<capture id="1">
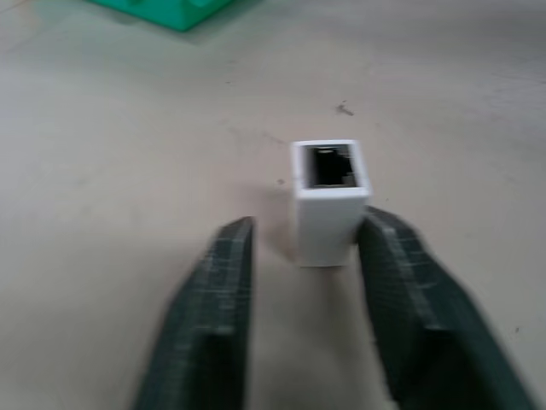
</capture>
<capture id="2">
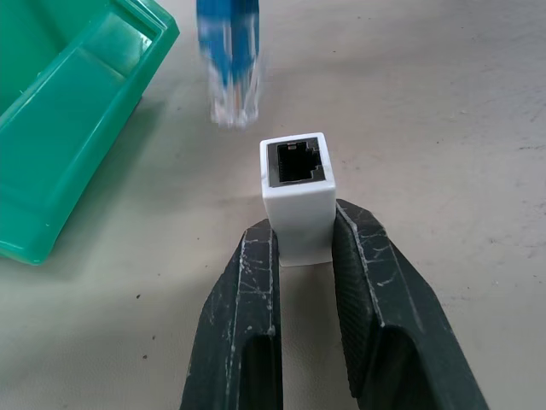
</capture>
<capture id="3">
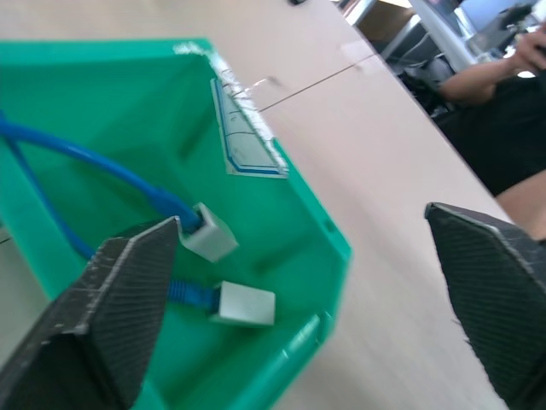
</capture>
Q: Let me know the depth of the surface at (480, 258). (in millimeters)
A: 74 millimetres.
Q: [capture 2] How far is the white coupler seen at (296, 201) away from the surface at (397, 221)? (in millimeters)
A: 39 millimetres.
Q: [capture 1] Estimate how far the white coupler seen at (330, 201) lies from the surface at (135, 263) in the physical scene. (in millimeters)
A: 58 millimetres.
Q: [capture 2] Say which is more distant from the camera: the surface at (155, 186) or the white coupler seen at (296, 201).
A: The surface at (155, 186).
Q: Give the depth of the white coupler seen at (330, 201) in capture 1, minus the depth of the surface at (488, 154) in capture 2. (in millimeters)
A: -33 millimetres.
